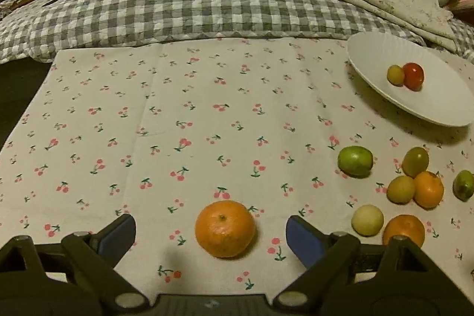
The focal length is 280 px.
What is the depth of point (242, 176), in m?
0.241
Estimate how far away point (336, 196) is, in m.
0.219
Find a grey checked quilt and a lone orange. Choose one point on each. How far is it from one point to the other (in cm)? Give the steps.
Grey checked quilt: at (196, 0), depth ≈ 39.3 cm
Lone orange: at (225, 228), depth ≈ 17.7 cm
Offset in the image plane ≈ 29.3 cm
Depth offset = 39.3 - 17.7 = 21.6 cm
Straight-line distance = √(offset in the image plane² + depth offset²) = √(29.3² + 21.6²) = 36.4 cm
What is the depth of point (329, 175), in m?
0.235
